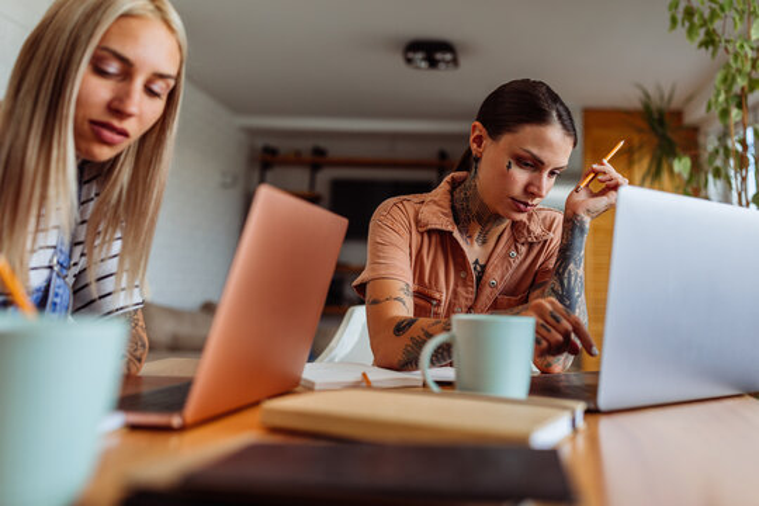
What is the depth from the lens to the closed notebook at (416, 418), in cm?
46.3
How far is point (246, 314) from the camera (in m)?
0.541
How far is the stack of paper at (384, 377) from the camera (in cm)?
81.2
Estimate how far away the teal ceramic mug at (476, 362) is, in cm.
61.8
